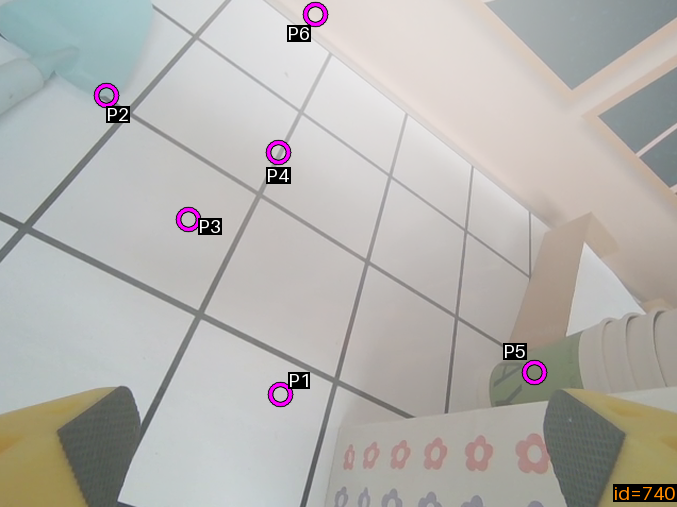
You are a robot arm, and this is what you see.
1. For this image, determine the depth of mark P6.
~16.7 in
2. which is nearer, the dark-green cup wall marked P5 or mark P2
mark P2
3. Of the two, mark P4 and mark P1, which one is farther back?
mark P4
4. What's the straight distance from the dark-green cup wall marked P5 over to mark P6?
~15.3 in
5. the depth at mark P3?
~10.5 in
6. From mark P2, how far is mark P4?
~4.8 in
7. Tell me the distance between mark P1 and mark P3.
~4.9 in
